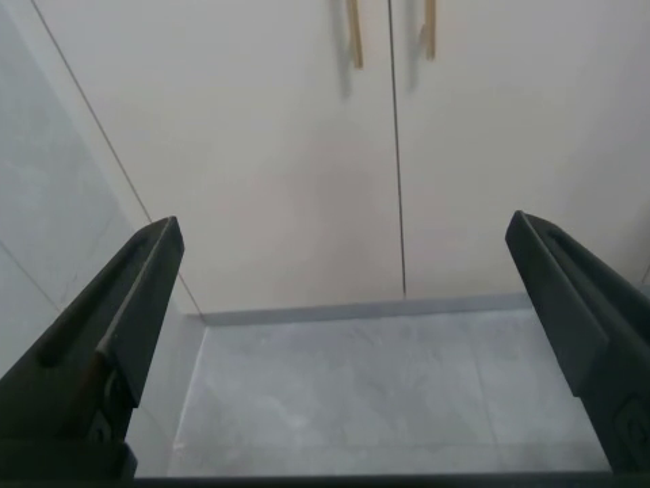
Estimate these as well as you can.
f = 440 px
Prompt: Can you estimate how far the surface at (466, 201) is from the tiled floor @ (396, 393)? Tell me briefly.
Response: Around 38.8 cm.

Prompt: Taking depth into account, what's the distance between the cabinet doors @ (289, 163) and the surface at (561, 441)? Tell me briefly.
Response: roughly 63.5 cm

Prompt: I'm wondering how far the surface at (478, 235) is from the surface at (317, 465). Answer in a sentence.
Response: I'd say 47.9 cm.

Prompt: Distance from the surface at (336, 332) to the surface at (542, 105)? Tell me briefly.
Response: Somewhere around 59.6 cm.

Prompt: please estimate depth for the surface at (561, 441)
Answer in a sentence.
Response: The depth is 73.3 cm.

